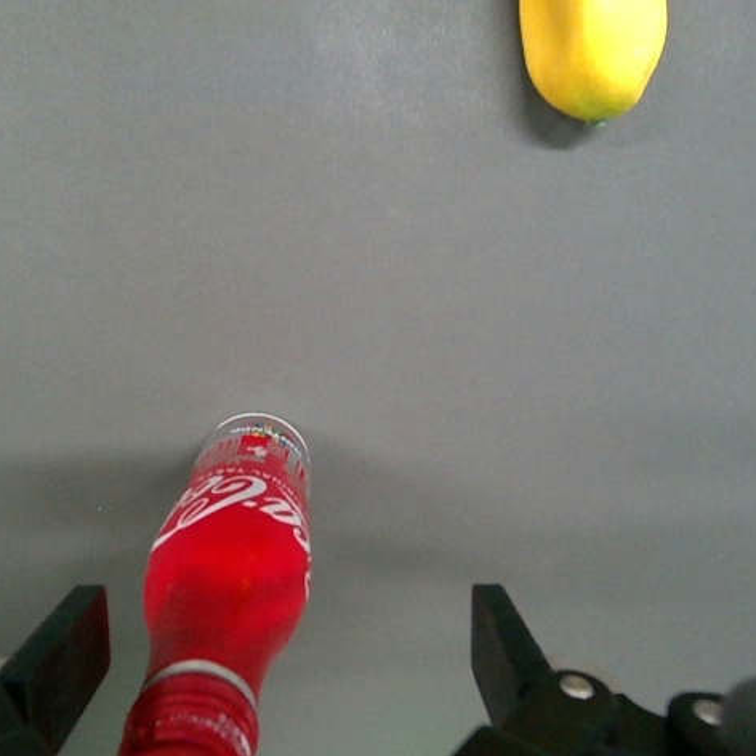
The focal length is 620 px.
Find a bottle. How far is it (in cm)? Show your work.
Location: (226, 583)
Endpoints: (145, 584), (303, 609)
Size in the image = sqrt((303 - 145)^2 + (609 - 584)^2) = 160 px
Real size ≈ 4.4 cm
Distance from the camera = focal length * real size / size in the image = 620 * 4.4 / 160 = 17.1 cm
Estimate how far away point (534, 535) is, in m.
0.313
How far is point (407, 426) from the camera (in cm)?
29.8
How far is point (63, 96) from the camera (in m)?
0.260
